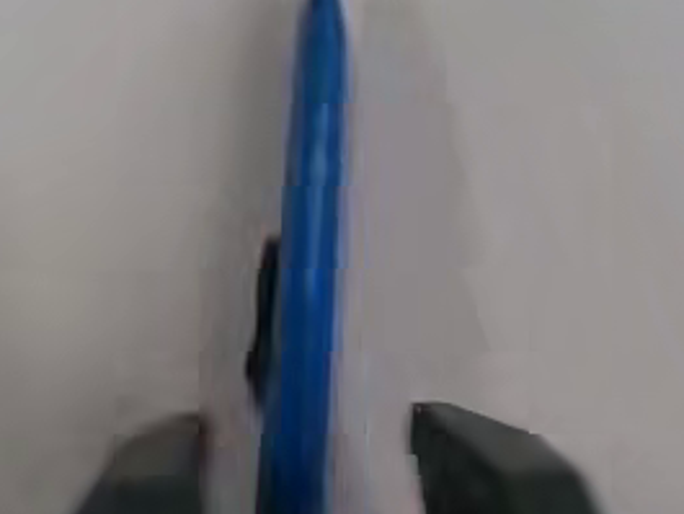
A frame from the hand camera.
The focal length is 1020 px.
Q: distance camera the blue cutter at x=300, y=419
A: roughly 94mm
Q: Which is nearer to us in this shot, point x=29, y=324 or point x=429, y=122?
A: point x=29, y=324
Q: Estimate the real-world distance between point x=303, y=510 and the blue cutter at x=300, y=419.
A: roughly 9mm
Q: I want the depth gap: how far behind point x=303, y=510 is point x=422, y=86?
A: roughly 50mm
